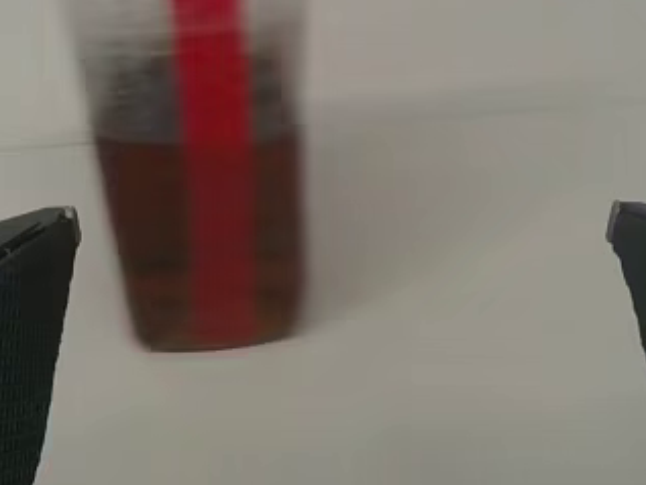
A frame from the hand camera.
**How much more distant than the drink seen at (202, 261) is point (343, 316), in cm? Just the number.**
3.4

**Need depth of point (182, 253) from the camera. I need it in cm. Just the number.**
16.1

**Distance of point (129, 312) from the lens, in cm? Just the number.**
19.5

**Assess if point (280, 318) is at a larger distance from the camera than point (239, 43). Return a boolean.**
true

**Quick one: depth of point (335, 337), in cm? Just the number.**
19.3

